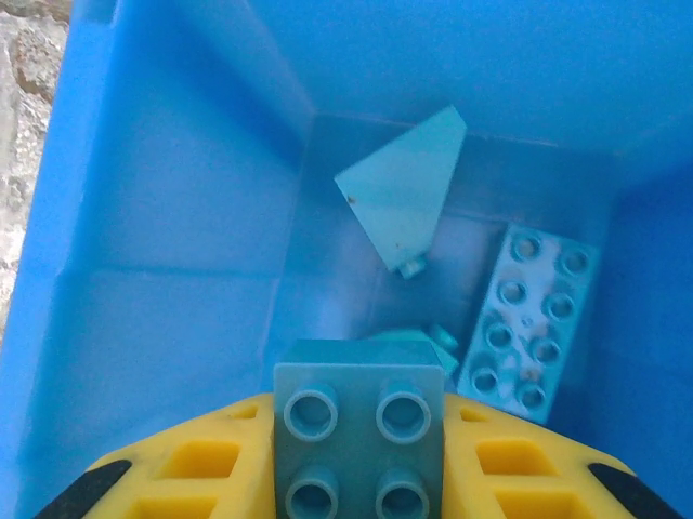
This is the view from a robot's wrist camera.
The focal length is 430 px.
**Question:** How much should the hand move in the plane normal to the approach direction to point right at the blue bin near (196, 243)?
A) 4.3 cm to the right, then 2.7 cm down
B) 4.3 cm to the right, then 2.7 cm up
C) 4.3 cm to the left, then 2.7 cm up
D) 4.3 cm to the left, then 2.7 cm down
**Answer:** C

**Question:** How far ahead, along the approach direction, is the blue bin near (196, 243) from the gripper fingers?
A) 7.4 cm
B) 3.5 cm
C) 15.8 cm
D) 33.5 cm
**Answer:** B

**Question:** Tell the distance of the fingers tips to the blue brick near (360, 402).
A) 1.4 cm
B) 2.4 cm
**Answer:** B

